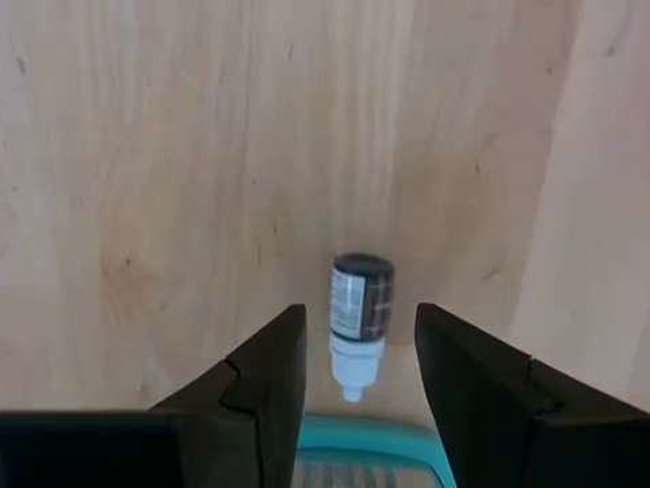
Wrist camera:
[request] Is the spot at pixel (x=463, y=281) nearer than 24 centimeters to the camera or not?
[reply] Yes.
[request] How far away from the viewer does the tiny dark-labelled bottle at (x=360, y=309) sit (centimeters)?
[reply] It's about 13.4 centimeters away.
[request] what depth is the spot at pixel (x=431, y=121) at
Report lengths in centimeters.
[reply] Somewhere near 13.4 centimeters.
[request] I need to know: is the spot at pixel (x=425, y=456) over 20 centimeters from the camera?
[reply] No.
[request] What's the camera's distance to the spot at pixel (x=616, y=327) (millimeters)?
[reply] 154 millimeters from the camera.
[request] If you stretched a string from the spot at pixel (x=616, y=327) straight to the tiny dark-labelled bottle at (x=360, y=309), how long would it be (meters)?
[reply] Best guess: 0.093 meters.
